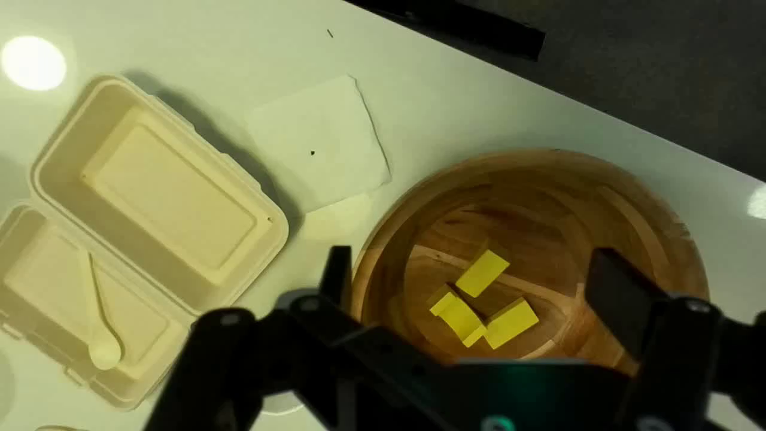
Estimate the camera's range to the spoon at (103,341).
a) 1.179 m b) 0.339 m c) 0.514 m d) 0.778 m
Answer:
c
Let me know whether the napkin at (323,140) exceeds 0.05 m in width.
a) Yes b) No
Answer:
a
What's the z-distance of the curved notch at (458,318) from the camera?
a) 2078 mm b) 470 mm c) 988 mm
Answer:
b
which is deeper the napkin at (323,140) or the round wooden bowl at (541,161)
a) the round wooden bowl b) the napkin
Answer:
b
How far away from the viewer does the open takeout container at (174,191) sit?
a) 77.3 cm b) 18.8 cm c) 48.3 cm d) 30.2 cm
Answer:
c
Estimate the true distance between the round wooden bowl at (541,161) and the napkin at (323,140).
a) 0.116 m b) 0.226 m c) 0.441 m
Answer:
b
